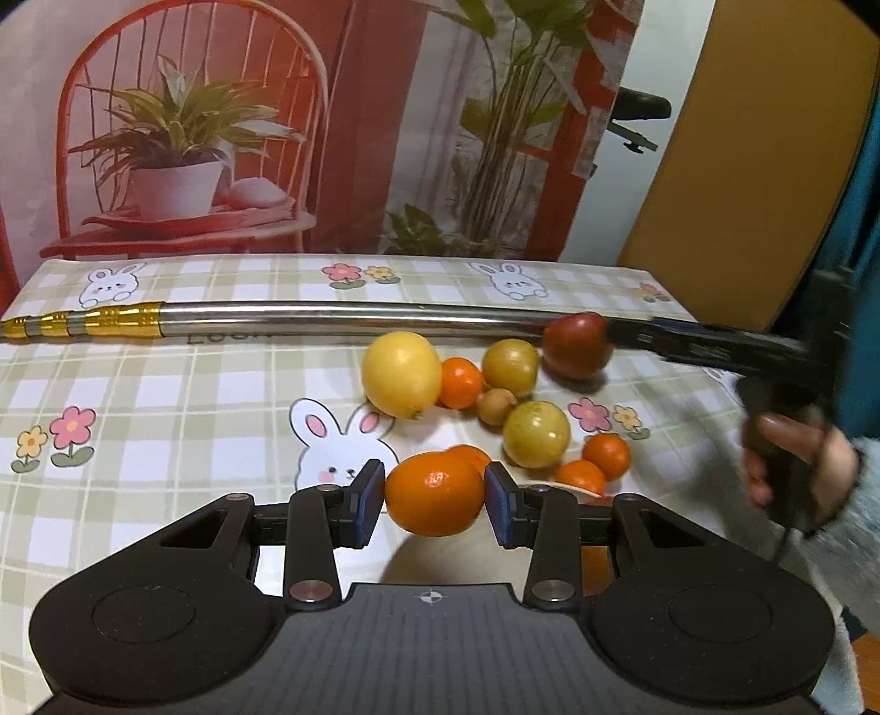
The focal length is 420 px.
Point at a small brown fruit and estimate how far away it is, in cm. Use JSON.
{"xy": [497, 408], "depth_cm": 28.5}
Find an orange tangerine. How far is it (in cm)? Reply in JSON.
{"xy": [433, 501], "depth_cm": 13.1}
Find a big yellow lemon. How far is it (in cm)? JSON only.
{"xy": [402, 374], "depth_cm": 25.9}
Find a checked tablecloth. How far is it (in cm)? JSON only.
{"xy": [165, 408], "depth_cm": 24.2}
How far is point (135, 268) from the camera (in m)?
0.35
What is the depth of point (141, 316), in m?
0.27
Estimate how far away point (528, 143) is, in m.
0.60
